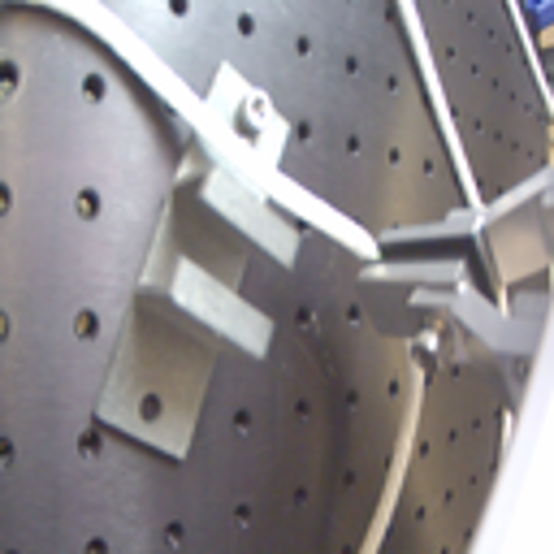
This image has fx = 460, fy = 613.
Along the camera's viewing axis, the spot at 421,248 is 5.0in out.
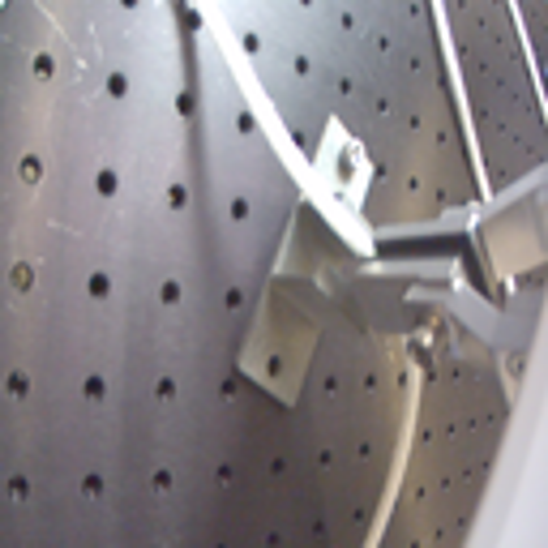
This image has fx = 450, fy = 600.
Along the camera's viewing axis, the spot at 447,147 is 9.3in out.
